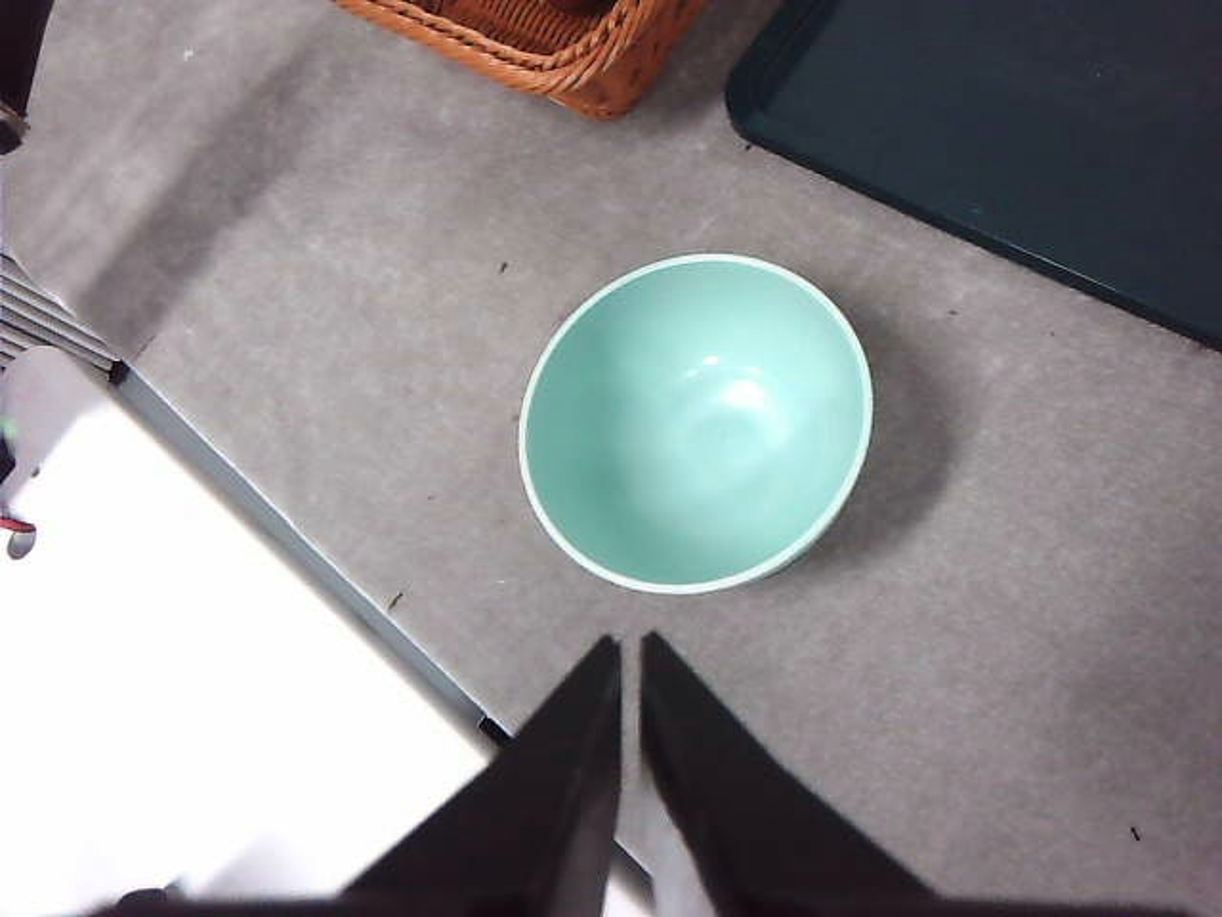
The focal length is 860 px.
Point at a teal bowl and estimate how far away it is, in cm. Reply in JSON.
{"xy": [694, 434], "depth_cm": 33.9}
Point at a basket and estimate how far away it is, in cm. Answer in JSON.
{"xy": [596, 65], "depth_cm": 34.2}
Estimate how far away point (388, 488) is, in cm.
38.0
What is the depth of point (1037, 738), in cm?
27.1
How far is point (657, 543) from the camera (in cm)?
31.5
